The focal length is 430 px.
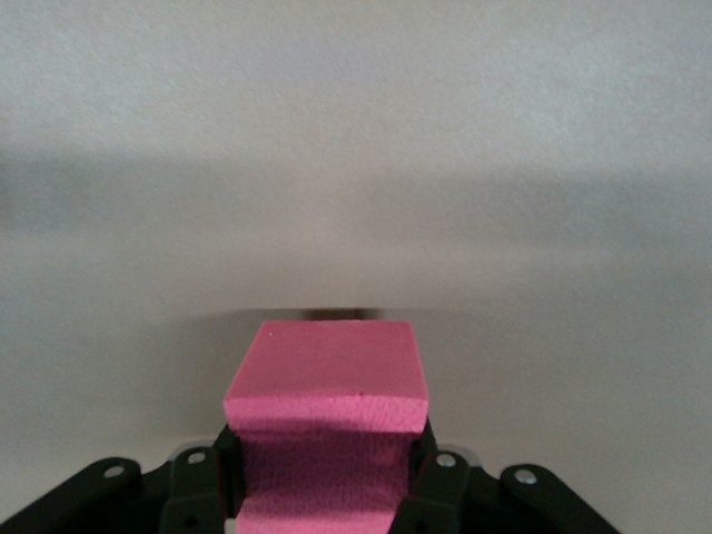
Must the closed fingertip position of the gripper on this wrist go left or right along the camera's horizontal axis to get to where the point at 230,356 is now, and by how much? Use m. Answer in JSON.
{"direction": "left", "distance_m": 0.051}

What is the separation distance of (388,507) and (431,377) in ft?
0.271

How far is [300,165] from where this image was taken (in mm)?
181

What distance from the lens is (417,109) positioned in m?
0.177

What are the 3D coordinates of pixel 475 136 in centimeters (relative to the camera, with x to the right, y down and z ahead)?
(4.9, -5.7, 18.0)

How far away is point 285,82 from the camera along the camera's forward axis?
172mm

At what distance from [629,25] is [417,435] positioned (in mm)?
178

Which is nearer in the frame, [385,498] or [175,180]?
[385,498]

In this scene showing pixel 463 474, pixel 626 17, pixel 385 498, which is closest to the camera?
pixel 463 474

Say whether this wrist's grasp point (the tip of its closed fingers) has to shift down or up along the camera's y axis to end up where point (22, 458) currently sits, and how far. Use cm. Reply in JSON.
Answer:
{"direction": "down", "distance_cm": 3.2}

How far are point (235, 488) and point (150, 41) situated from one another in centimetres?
16.4

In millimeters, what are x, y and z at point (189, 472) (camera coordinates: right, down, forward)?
(-43, 51, 109)

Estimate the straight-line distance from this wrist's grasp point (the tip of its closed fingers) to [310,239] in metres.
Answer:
0.081

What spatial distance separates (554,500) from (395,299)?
11.3 centimetres

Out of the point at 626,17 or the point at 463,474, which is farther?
the point at 626,17

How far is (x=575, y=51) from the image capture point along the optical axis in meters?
0.173

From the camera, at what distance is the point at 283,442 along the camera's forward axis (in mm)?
132

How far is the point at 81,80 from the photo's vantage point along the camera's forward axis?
0.169 metres

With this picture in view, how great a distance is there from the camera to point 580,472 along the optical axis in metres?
0.231

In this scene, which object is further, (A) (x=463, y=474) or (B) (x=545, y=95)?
(B) (x=545, y=95)

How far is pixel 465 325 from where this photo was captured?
20.5 centimetres

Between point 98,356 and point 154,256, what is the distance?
0.192 ft

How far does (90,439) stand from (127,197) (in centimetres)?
12.6

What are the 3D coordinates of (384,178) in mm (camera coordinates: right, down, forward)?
(11, -40, 184)

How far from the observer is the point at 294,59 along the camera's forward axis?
0.556ft

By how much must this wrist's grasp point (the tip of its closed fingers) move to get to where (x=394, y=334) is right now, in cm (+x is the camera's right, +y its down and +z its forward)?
(2.4, -3.7, 0.7)

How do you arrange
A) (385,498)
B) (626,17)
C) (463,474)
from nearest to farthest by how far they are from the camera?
1. (463,474)
2. (385,498)
3. (626,17)
